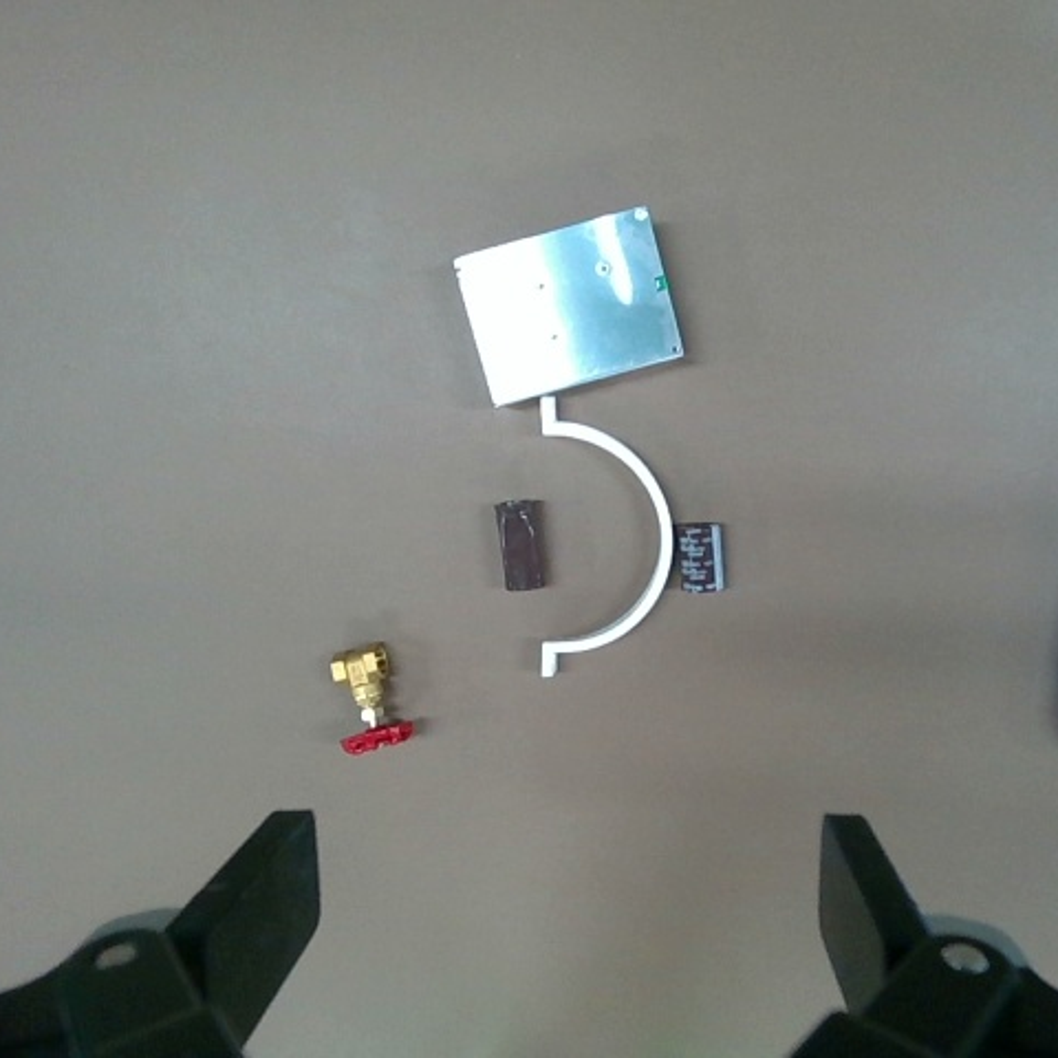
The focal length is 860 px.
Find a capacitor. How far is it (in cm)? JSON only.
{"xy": [702, 558], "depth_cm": 59.9}
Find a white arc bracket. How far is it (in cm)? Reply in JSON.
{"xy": [664, 538], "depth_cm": 59.5}
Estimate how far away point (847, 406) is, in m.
0.602
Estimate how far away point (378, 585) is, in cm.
62.6
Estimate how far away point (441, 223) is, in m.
0.585
